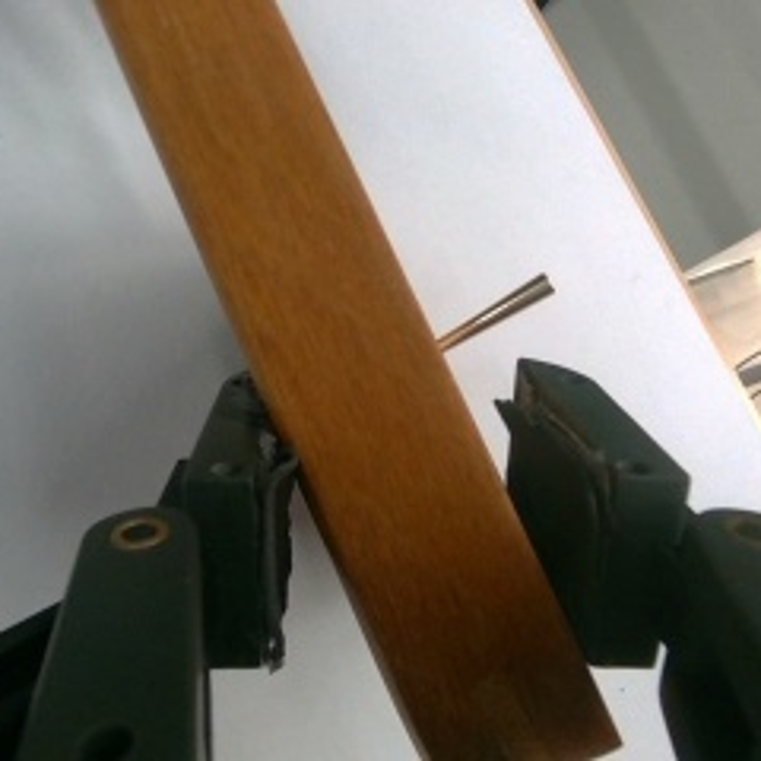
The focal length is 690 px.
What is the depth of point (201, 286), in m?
0.219
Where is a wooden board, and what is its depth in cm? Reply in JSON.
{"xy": [474, 645], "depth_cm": 8.2}
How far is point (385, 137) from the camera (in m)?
0.305
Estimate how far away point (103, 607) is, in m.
0.060
